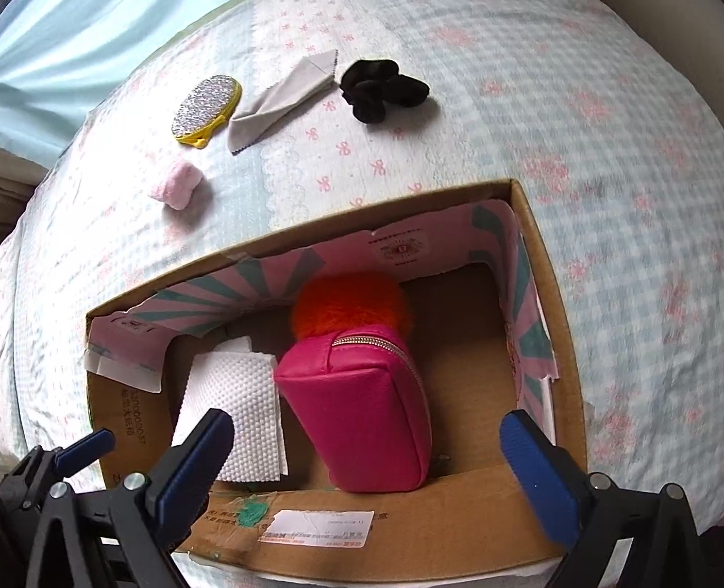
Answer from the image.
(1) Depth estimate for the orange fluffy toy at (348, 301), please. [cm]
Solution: 17 centimetres.
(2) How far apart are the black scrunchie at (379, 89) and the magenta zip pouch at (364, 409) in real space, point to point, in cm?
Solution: 23 centimetres.
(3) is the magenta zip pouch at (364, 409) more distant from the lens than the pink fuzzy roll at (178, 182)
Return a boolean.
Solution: False
